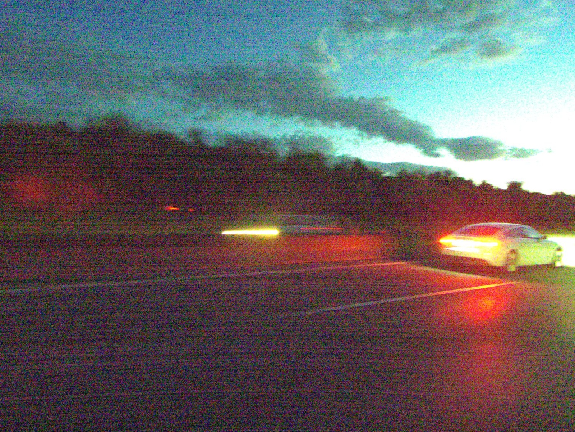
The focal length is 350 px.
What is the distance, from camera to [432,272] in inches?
390

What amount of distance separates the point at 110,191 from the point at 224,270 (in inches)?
1077

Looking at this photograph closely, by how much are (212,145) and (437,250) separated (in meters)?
40.7

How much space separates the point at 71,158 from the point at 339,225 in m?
24.1

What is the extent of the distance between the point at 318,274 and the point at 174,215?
2715 centimetres

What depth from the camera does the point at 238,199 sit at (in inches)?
1502

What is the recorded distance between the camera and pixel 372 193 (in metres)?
49.8

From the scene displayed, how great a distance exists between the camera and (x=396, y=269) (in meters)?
9.99

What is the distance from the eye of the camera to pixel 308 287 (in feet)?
24.5

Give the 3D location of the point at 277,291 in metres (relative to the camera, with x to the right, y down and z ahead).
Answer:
(-0.19, 1.41, 6.88)

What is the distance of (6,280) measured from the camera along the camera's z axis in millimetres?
7173

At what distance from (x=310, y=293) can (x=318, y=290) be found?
0.38m

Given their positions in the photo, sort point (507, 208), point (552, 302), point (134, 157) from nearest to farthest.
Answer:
point (552, 302) < point (134, 157) < point (507, 208)

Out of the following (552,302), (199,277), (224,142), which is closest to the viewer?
(552,302)

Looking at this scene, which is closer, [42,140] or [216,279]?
[216,279]

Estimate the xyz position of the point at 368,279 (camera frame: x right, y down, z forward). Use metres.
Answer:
(1.92, 1.45, 8.42)

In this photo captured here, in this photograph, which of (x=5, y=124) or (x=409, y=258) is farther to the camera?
(x=5, y=124)

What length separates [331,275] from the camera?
888 cm

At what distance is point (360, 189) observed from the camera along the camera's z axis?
153 feet

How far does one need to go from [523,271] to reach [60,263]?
12.5m

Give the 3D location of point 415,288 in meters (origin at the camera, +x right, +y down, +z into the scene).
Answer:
(2.73, 1.48, 7.60)

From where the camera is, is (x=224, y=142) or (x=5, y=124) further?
(x=224, y=142)

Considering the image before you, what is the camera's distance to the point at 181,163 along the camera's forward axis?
128ft
